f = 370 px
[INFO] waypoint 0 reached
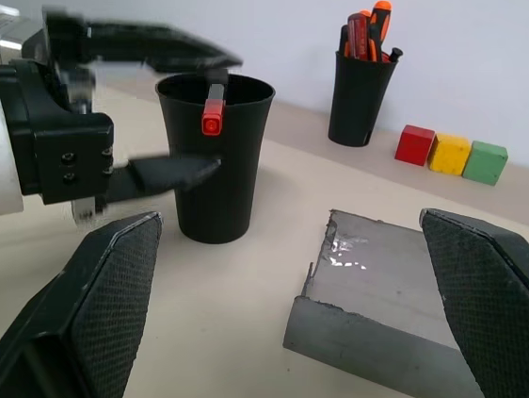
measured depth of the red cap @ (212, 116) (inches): 6.5
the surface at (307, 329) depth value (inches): 7.8
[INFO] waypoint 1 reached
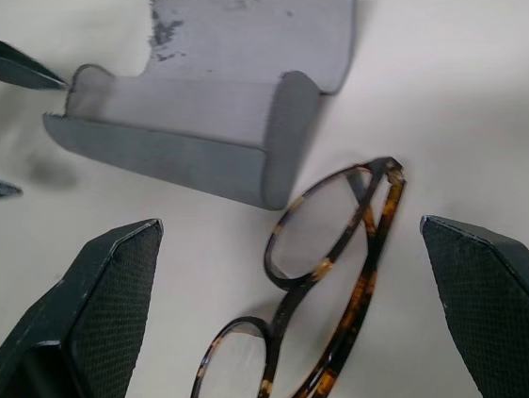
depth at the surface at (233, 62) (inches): 8.4
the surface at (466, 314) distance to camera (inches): 3.2
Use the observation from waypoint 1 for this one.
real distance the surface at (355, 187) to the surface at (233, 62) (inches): 4.4
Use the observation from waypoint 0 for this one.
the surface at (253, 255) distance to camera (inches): 11.1
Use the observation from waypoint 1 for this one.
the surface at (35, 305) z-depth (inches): 2.4
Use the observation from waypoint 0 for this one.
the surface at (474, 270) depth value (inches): 3.1
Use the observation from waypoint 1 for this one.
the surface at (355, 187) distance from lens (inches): 5.9
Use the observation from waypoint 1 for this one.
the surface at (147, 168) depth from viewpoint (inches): 7.2
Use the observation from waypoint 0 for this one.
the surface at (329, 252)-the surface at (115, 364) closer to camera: surface at (115, 364)
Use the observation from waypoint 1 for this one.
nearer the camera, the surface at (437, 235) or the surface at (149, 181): surface at (437, 235)
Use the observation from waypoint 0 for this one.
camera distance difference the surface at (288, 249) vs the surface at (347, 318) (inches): 4.0
